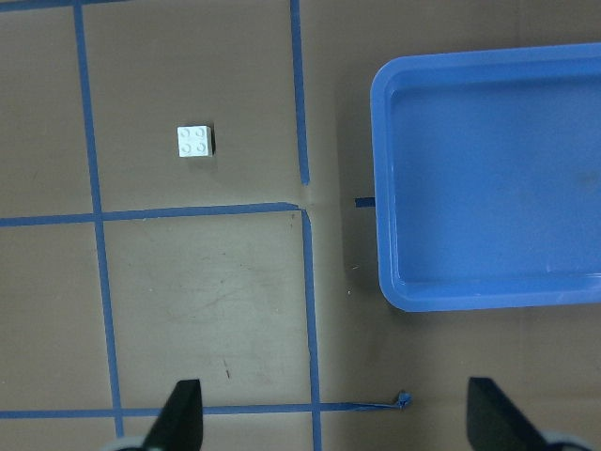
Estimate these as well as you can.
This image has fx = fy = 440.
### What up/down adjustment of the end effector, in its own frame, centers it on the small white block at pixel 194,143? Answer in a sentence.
Go 11 cm up.

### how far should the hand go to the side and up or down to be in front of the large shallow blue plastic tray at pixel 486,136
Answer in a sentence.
Shift it 18 cm right and 12 cm up.

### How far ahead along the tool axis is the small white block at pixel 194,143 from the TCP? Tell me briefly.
32 cm forward.

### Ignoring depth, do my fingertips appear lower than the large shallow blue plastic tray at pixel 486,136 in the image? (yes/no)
Yes.

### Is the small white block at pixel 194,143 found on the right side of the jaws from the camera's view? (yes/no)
No

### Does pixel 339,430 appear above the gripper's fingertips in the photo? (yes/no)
No.

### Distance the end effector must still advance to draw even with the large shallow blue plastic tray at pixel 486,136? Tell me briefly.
Approximately 33 cm.

